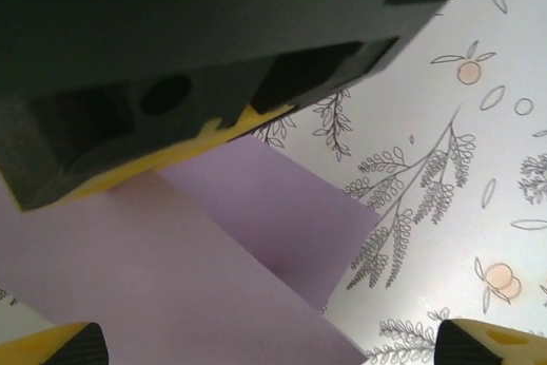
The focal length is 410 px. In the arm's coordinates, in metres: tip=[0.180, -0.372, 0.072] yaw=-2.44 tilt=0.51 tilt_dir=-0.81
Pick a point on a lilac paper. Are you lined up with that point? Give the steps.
Lilac paper: at (296, 223)
Spot straight below the gripper: (274, 293)
Error right in the picture ≈ 0.008 m
Error up in the picture ≈ 0.026 m
Picture right, in the arm's axes = (cos(yaw), sin(yaw)) = (cos(-2.44), sin(-2.44)) = (-0.764, -0.645)
Picture up, in the arm's axes = (-sin(yaw), cos(yaw)) = (0.645, -0.764)
Move = error right * picture right + error up * picture up = 0.008 * (-0.764, -0.645) + 0.026 * (0.645, -0.764) = (0.011, -0.025) m
New position = tip + move = (0.180, -0.372) + (0.011, -0.025) = (0.191, -0.397) m
Distance to move = sqrt(0.011^2 + (-0.025)^2) = 0.027 m
Lined up (within 0.02 m)? 0.027 >= 0.02, so no
